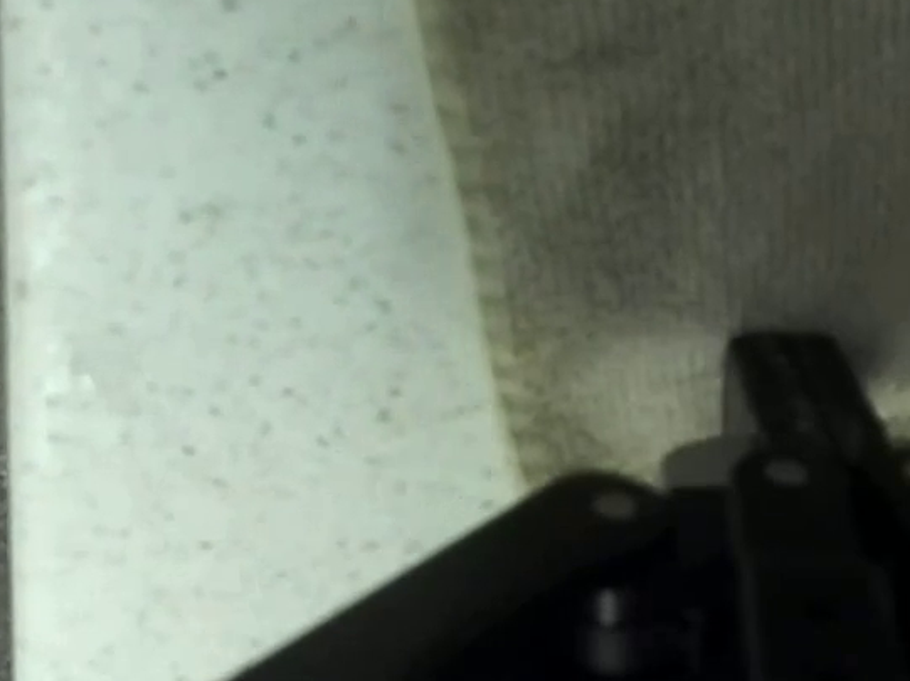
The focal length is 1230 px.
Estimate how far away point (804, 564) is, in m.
0.104
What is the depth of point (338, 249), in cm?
14.7
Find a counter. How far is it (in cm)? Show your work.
Position in the image: (227, 155)
Edges: (9, 258), (461, 248)
Apparent span = √((461 − 9)² + (258 − 248)²) = 452 px
Actual span ≈ 5.1 cm
Distance from the camera = focal length × actual span / apparent span = 1230 × 5.1 / 452 = 13.9 cm
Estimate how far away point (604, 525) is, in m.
0.117
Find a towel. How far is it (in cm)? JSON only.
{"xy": [680, 22], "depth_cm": 14.1}
